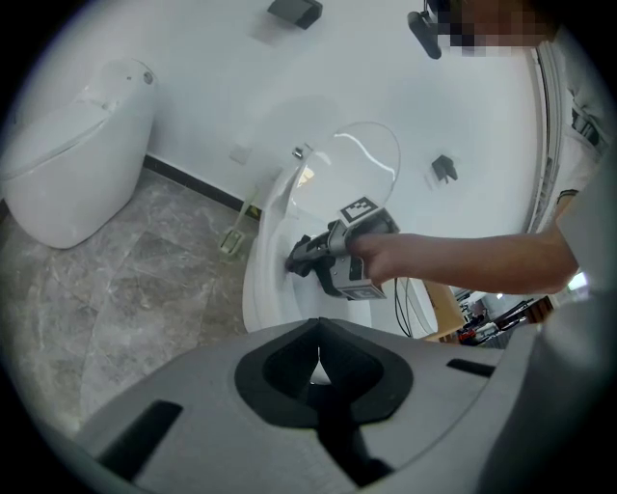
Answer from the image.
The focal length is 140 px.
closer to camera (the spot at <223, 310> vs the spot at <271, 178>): The spot at <223, 310>
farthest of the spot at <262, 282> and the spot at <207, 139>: The spot at <207, 139>
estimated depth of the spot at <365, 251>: 20.0 centimeters
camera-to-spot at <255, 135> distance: 57.7 centimeters
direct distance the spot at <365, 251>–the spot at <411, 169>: 88.8 centimeters
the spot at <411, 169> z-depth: 73.2 centimeters
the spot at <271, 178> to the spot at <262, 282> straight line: 65.9 centimeters
